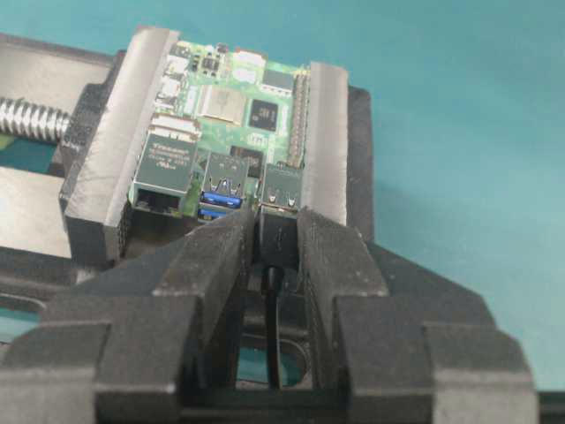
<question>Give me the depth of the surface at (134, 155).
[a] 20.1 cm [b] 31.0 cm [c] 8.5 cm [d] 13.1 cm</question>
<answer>[a]</answer>
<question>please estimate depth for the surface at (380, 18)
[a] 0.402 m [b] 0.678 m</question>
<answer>[a]</answer>
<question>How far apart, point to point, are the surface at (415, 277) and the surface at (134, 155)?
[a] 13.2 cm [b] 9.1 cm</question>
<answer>[a]</answer>
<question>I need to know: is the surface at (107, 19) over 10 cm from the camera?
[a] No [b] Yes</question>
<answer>[b]</answer>
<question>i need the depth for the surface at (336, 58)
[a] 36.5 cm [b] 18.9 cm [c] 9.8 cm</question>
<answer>[a]</answer>
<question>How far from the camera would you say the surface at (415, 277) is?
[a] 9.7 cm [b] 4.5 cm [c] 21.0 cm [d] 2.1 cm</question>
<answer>[a]</answer>
